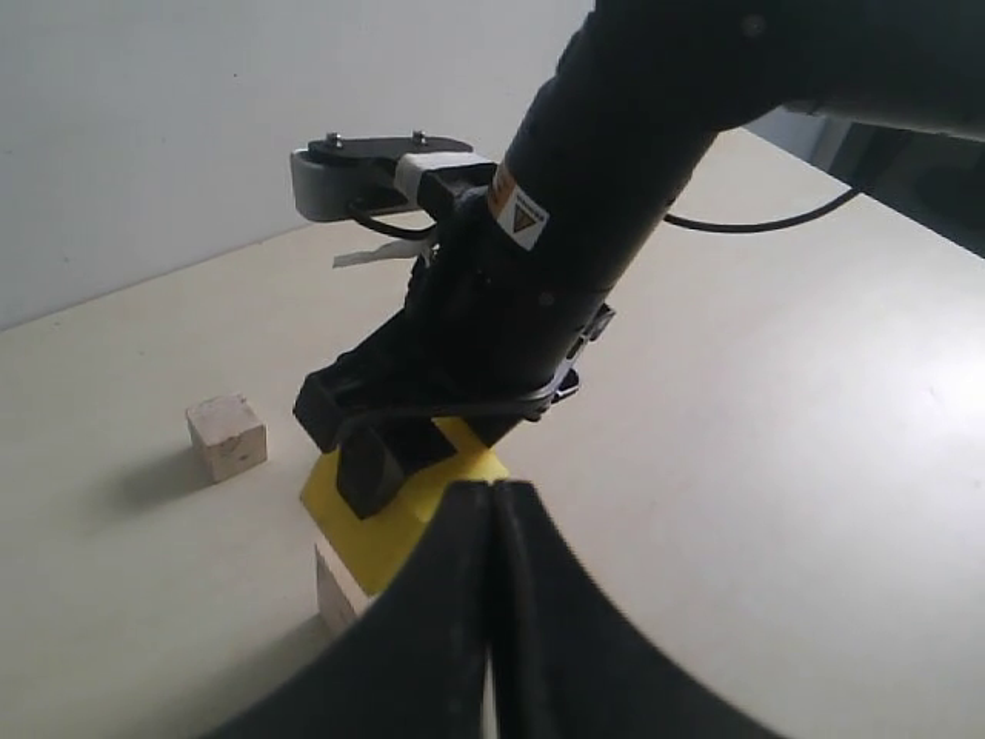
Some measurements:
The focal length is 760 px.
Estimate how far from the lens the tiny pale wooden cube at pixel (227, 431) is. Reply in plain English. I'd say 50.6 cm.
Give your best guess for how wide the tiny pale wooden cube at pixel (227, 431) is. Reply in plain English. My estimate is 4.4 cm.
